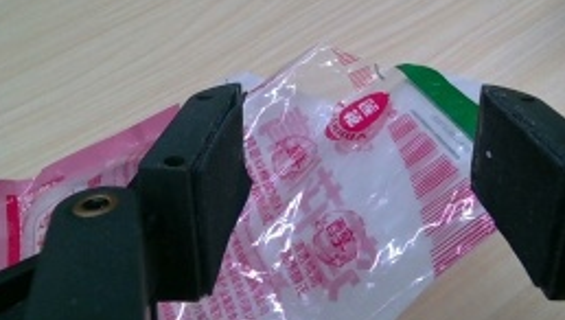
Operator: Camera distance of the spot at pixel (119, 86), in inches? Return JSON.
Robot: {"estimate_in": 11.9}
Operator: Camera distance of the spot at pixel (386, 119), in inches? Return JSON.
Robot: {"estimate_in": 7.1}
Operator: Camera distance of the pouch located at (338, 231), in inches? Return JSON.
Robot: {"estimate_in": 6.5}
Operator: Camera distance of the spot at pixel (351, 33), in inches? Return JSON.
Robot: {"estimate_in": 11.2}
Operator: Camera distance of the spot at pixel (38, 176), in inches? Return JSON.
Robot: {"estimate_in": 9.8}
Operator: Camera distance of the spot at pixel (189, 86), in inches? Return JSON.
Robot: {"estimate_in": 11.4}
